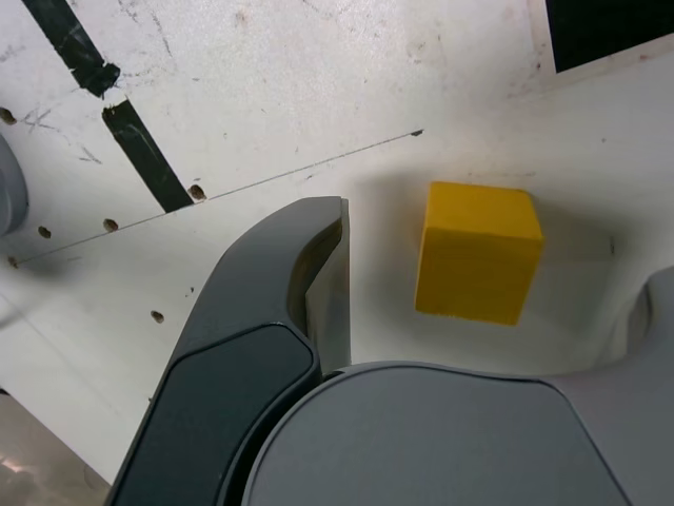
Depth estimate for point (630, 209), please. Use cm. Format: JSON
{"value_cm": 16.4}
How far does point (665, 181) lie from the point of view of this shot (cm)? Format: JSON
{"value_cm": 15.5}
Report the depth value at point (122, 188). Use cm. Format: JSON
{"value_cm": 21.9}
